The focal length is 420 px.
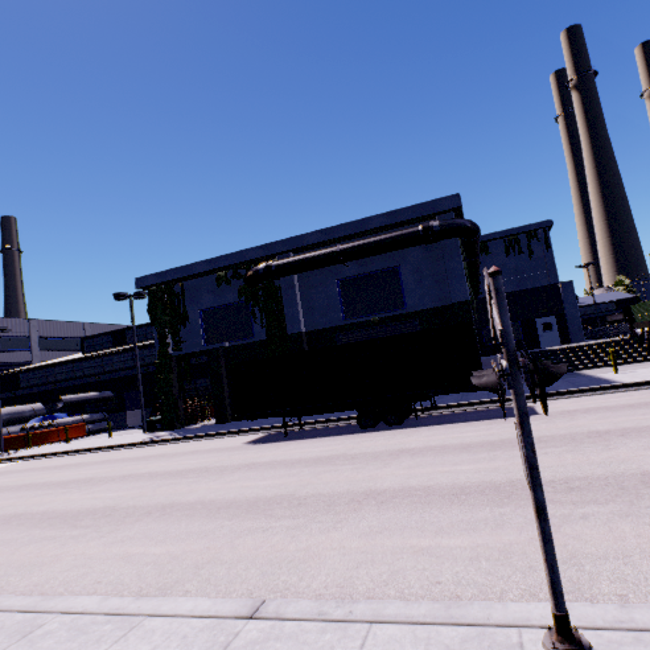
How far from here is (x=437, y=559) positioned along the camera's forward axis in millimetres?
5273

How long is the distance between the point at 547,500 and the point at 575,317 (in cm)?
3132

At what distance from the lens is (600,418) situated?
1192cm

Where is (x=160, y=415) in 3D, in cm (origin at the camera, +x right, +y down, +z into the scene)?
(-1231, 682, 3242)

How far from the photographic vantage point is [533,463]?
3.16 metres

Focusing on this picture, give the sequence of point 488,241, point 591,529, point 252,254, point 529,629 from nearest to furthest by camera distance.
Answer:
point 529,629, point 591,529, point 252,254, point 488,241

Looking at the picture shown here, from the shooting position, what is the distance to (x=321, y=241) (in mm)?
25100

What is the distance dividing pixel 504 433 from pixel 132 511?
9.94m

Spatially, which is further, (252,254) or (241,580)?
(252,254)

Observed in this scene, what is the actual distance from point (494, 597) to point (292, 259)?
22.2 m

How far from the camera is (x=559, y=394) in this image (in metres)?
17.0

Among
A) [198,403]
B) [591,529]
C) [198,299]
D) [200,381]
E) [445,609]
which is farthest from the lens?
[200,381]

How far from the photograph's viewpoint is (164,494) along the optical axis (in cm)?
1142

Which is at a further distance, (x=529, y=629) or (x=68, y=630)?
(x=68, y=630)

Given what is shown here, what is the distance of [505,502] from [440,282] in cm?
1809

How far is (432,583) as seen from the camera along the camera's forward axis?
187 inches

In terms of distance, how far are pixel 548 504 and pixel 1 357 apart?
63067 millimetres

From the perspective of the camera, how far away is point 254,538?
7113 millimetres

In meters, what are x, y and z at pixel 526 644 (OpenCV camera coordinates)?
(1.55, 2.45, 3.16)

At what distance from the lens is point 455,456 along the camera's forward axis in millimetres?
10311

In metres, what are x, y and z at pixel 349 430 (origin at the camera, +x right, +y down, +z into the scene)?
(1.05, 4.40, 17.66)

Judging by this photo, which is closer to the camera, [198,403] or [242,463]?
[242,463]

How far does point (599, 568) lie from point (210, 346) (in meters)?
26.0
